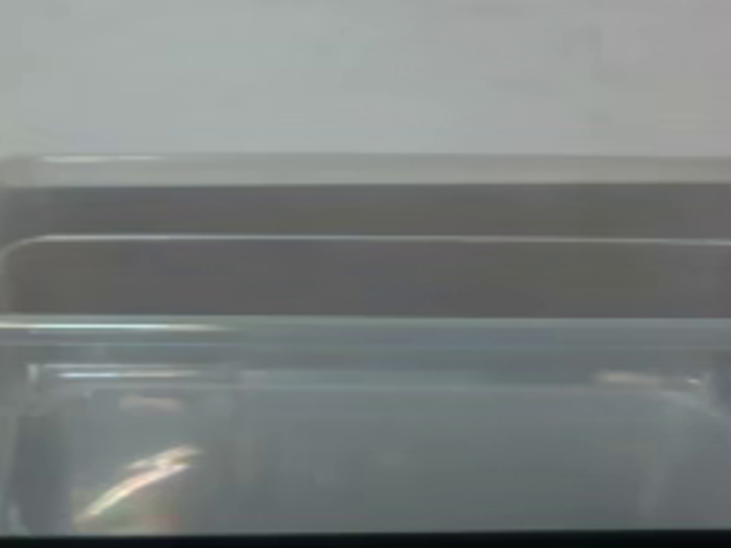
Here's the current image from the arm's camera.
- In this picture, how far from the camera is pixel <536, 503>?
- 14.0 in
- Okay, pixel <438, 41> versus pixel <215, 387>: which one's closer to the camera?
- pixel <215, 387>
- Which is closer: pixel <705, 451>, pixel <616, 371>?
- pixel <616, 371>
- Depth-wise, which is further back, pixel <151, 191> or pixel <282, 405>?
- pixel <151, 191>
